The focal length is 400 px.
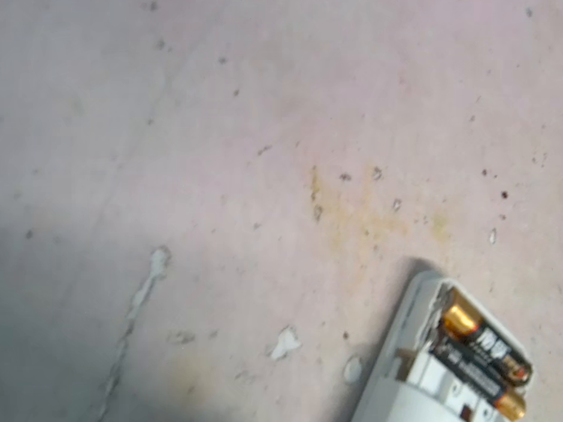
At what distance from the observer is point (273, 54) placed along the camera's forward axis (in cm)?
11.3

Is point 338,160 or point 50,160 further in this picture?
point 338,160

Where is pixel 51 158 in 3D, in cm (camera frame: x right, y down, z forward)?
(-4.7, -0.9, 8.4)

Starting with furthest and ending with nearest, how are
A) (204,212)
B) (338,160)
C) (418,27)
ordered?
(418,27)
(338,160)
(204,212)

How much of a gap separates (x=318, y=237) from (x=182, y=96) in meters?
0.05

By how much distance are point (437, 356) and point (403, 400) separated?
0.66 inches

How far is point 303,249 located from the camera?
108 mm

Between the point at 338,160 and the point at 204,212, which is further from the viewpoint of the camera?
the point at 338,160

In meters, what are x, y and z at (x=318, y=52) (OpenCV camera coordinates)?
(0.010, -0.038, 0.120)

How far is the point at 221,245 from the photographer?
98mm

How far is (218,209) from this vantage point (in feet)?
0.32

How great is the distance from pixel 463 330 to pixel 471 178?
51 millimetres

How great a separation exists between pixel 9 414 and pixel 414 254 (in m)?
0.11

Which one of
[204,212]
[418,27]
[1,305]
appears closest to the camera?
[1,305]

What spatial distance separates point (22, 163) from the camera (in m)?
0.08

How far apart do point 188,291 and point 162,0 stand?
62 mm

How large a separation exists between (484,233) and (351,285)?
0.06 meters

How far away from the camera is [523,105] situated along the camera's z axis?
0.524 feet

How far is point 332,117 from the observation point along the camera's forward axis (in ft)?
0.39

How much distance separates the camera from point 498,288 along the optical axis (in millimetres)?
142

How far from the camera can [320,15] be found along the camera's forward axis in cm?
12.2

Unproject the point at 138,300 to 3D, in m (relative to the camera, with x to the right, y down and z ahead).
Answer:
(-0.032, 0.019, 0.087)

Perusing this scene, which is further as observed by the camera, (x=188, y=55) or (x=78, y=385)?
(x=188, y=55)
